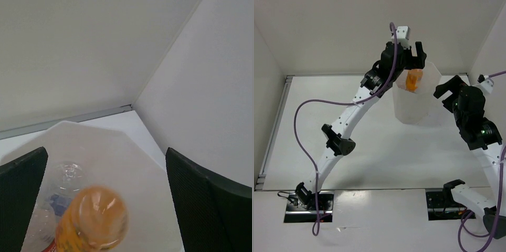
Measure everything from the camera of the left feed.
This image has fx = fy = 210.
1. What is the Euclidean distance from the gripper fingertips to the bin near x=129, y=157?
The separation between the fingertips and the bin near x=129, y=157 measures 16.2 cm.
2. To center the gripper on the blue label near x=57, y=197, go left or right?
Relative to my fingers, the blue label near x=57, y=197 is on my left.
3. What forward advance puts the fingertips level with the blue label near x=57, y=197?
In the pointing direction, the distance still to close between the jaws and the blue label near x=57, y=197 is 5.0 cm.
